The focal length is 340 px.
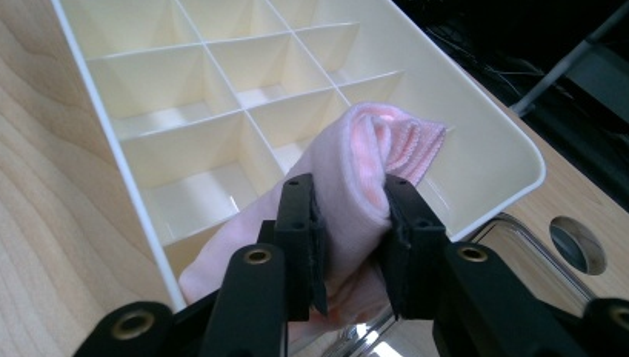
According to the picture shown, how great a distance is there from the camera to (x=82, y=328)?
6.04 inches

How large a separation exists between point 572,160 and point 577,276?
1483 mm

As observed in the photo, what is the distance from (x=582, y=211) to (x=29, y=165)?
40.4cm

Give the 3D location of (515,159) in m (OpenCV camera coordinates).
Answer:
(0.117, -0.011, 0.193)

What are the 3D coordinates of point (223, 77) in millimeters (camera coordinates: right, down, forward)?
(-52, -58, 193)

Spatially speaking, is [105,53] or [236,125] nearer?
[236,125]

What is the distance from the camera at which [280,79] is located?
10.36 inches

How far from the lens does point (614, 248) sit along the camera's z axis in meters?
0.270

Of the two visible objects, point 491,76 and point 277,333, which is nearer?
point 277,333

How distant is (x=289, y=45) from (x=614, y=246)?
30.5cm

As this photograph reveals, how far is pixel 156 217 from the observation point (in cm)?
18.9

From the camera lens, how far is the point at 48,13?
25.2cm

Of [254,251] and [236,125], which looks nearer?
[254,251]

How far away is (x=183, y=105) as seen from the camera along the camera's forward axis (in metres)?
0.234

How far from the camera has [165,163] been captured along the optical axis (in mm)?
184

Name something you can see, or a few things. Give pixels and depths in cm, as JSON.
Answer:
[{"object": "pink cloth", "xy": [360, 196], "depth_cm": 8.6}]

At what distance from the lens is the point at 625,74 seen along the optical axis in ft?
3.874

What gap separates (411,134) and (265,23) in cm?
19.4
